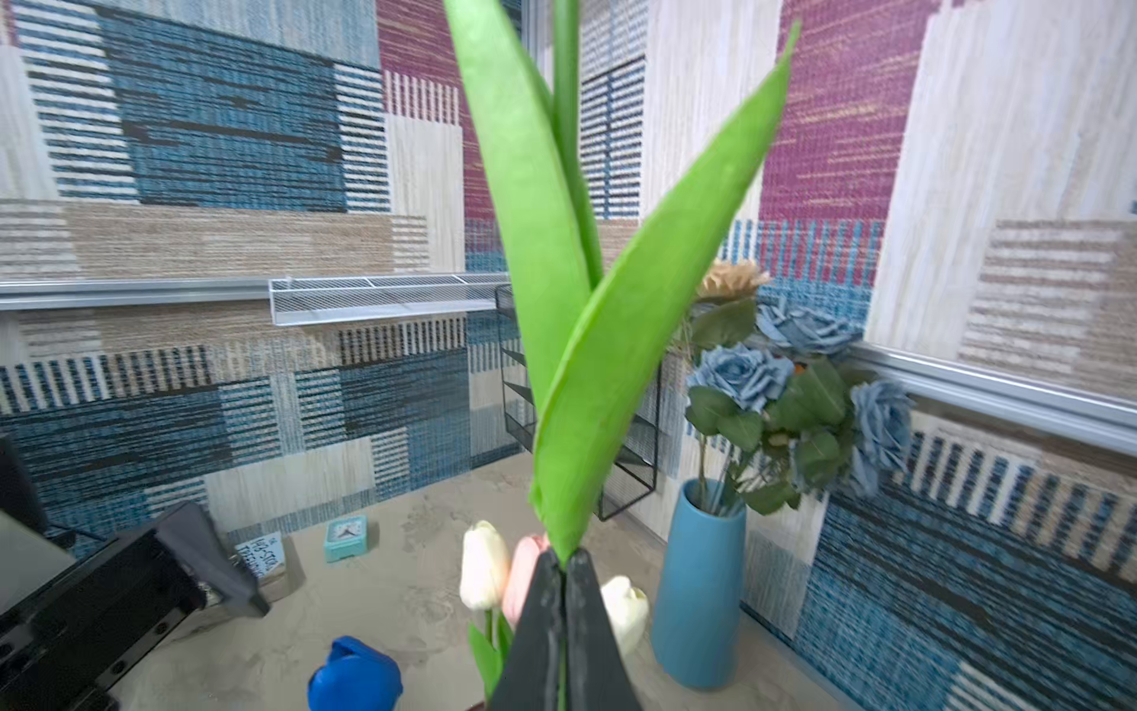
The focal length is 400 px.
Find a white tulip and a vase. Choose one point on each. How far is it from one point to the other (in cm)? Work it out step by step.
White tulip: pixel (483, 544), depth ≈ 24.1 cm
Vase: pixel (700, 581), depth ≈ 43.2 cm
Offset across the image ≈ 23.3 cm
Depth offset = 43.2 - 24.1 = 19.1 cm
Total distance = sqrt(offset across the image^2 + depth offset^2) = sqrt(23.3^2 + 19.1^2) = 30.1 cm
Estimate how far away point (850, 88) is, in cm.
39.7
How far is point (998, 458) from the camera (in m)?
0.362
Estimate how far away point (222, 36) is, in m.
0.552
